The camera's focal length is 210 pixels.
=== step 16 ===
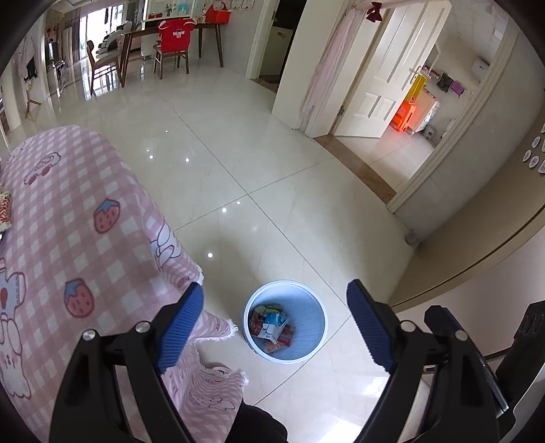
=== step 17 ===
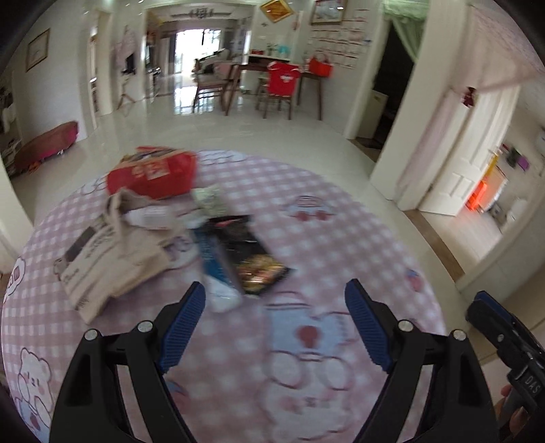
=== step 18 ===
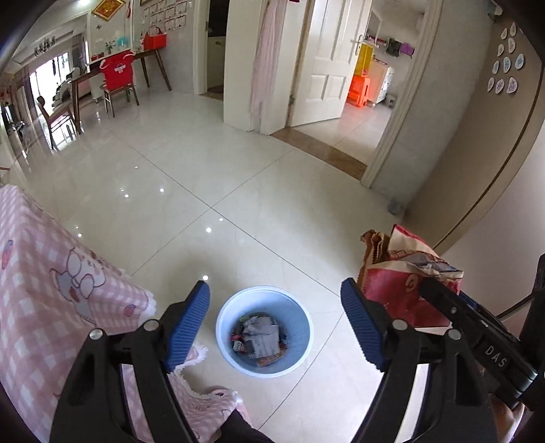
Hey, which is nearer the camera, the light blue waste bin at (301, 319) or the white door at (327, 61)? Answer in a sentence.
The nearer one is the light blue waste bin.
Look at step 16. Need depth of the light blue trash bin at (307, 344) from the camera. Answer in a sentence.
Its depth is about 0.583 m.
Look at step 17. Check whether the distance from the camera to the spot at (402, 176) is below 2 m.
yes
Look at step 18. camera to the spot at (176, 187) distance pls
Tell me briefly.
1.075 m or so.
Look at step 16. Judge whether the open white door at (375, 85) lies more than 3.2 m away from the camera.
no
